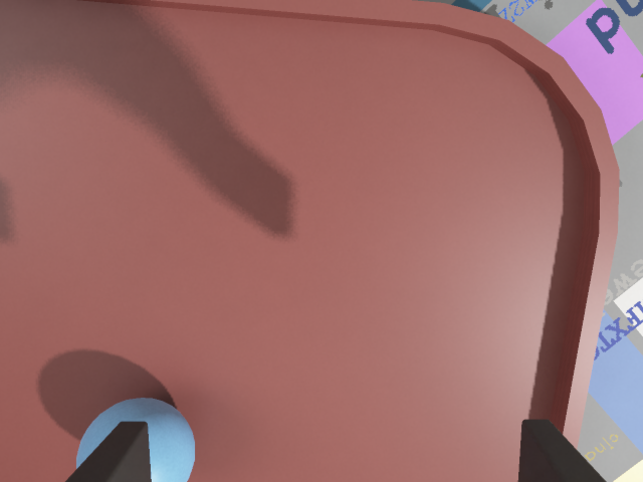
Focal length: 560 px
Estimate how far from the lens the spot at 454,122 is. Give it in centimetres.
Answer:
17.2 cm
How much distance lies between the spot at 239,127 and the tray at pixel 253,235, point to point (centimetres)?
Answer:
3.4 cm
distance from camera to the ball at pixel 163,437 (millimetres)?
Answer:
168 mm
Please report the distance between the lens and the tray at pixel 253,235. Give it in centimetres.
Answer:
18.0 cm
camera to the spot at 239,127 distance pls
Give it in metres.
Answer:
0.173 m
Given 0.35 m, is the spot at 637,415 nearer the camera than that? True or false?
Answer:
True
